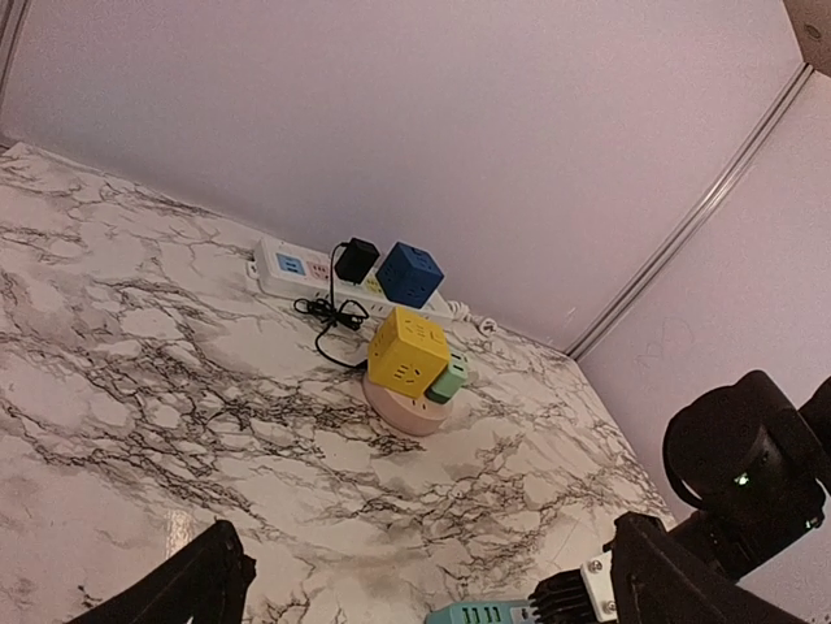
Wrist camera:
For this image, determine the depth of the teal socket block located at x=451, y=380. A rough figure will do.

about 0.44 m

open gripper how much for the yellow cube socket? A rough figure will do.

about 0.07 m

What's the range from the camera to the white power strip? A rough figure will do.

about 0.48 m

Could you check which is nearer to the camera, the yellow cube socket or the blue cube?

the yellow cube socket

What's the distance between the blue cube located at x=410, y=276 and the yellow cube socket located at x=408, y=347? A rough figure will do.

about 0.17 m

